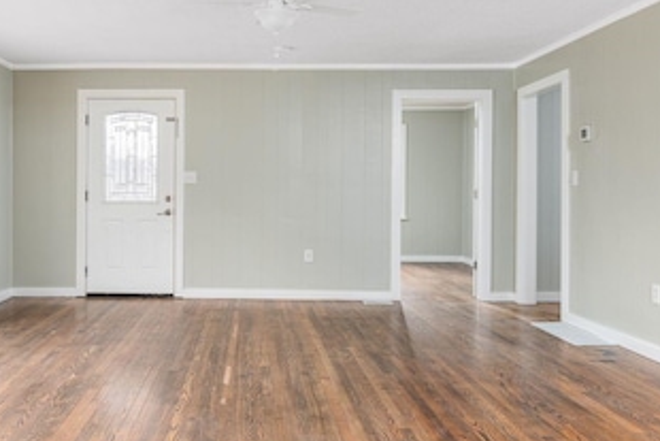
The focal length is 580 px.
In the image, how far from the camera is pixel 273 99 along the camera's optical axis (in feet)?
19.2

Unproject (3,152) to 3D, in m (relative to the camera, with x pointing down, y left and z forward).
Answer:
(-0.68, 3.29, 5.31)

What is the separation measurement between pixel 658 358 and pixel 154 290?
4158mm

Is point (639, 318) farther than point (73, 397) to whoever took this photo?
Yes

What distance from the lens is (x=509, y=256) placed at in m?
6.34

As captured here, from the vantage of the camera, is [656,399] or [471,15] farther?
[471,15]

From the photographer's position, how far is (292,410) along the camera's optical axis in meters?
3.02

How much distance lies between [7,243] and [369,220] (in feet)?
12.1

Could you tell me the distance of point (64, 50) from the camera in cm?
487

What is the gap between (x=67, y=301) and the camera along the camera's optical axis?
5.47m

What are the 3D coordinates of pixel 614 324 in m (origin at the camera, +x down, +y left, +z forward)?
(0.73, -1.99, 4.75)

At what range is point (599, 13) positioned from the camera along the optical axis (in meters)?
4.51

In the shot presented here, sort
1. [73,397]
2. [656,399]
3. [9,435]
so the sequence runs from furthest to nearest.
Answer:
[656,399]
[73,397]
[9,435]

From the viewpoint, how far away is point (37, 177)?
553cm

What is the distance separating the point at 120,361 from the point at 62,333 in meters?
0.94

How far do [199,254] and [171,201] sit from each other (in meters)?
0.62

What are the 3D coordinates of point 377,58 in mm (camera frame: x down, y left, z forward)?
(-1575, -416, 5661)

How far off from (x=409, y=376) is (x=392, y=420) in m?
0.77

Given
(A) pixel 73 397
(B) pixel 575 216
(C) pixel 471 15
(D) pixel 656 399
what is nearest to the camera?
(A) pixel 73 397

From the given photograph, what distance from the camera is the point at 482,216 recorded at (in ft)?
20.6

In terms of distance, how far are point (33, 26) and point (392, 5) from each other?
2714mm

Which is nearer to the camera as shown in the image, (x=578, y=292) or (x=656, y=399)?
(x=656, y=399)

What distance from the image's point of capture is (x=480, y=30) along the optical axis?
481 cm
